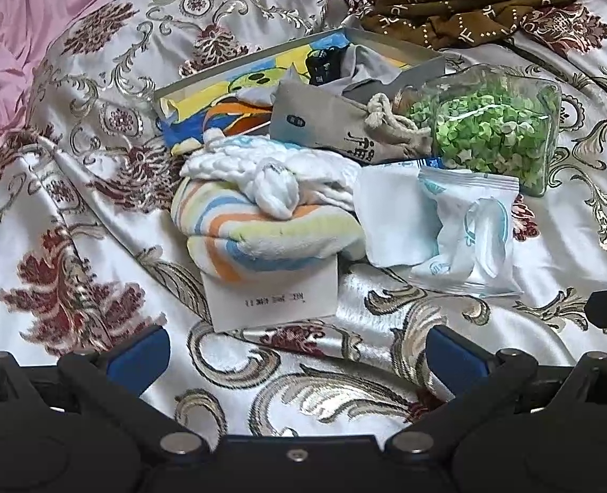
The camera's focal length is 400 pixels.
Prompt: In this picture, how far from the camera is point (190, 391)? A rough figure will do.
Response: 19 centimetres

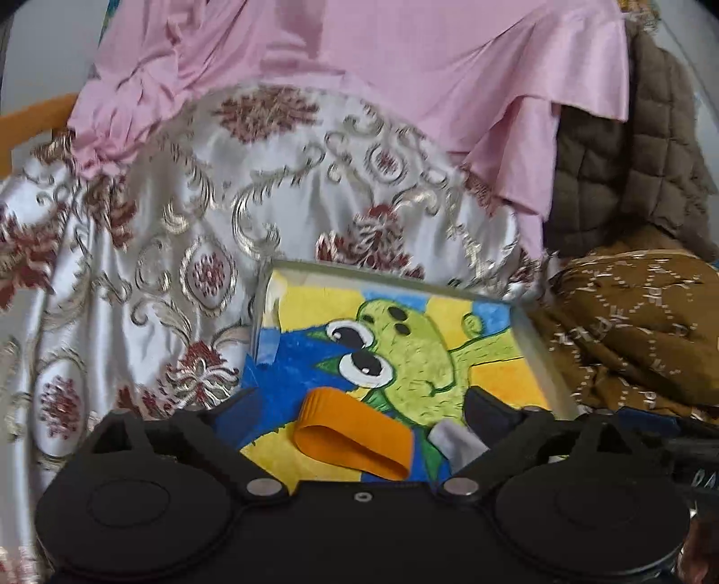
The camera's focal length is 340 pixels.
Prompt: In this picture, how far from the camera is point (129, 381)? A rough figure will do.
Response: 21 centimetres

